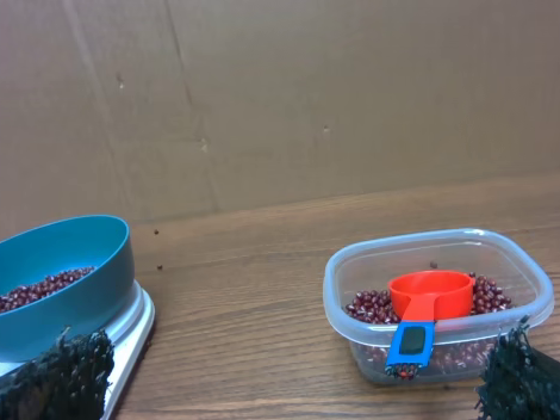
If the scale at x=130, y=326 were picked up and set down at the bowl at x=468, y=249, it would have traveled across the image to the right.
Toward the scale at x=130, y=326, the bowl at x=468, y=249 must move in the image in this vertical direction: down.
